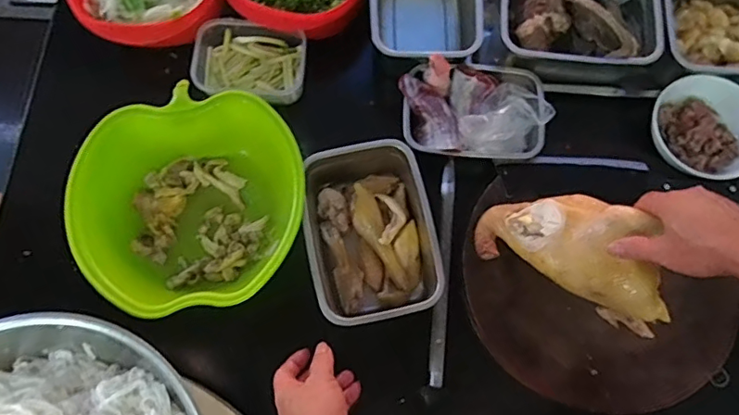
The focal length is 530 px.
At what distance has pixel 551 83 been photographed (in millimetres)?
728

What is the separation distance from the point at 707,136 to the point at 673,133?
0.039 metres

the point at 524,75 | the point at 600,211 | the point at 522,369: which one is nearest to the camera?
the point at 600,211

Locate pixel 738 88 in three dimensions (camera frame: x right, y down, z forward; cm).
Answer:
(47.5, -15.4, 66.6)

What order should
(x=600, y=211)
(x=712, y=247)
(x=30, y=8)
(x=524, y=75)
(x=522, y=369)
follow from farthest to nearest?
(x=30, y=8)
(x=524, y=75)
(x=522, y=369)
(x=600, y=211)
(x=712, y=247)

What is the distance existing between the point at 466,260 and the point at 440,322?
8.4 cm

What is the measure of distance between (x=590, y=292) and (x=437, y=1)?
0.471 meters

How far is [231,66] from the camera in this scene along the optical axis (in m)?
0.740

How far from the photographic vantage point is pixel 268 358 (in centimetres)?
86.8

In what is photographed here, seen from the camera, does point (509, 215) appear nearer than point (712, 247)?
No

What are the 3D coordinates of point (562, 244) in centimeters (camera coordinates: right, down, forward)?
(21.7, 4.1, 58.9)

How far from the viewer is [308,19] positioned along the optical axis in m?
0.712

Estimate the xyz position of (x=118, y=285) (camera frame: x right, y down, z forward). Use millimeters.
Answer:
(-288, 90, 613)

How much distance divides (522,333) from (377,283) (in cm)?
18.7

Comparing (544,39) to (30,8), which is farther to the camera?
(30,8)

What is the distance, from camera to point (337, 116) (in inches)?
38.75

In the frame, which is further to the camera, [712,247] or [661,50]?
[661,50]

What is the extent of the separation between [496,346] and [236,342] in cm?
42.1

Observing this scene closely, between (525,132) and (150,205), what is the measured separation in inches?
19.83

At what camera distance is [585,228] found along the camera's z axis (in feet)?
1.891

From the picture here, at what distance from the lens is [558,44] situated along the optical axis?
728 millimetres

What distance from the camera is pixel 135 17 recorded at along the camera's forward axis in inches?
27.65

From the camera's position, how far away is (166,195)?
2.266ft
